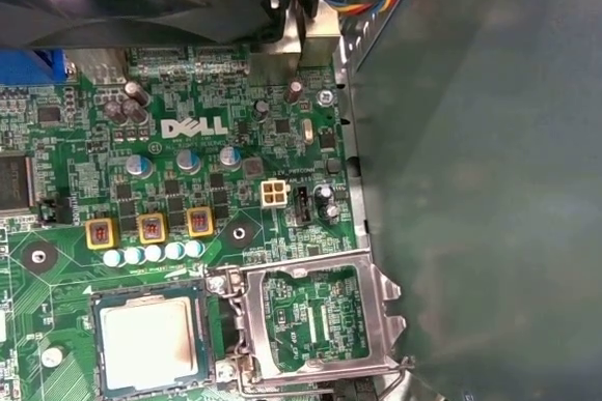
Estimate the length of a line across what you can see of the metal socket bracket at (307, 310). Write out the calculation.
True size ≈ 4.9 cm
Edge pixels: (301, 259), (317, 381)
Size in pixels = √((317 − 301)² + (381 − 259)²) = 123 px
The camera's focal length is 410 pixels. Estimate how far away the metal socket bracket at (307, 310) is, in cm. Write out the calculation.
Distance from the camera = focal length × true size / size in pixels = 410 × 4.9 / 123 = 16.3 cm
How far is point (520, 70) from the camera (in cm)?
8.2
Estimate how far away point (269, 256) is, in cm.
17.4
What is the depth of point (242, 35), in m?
0.121
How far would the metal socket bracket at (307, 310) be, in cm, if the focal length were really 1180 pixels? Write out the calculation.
Distance from the camera = focal length × true size / size in pixels = 1180 × 4.9 / 123 = 47.0 cm
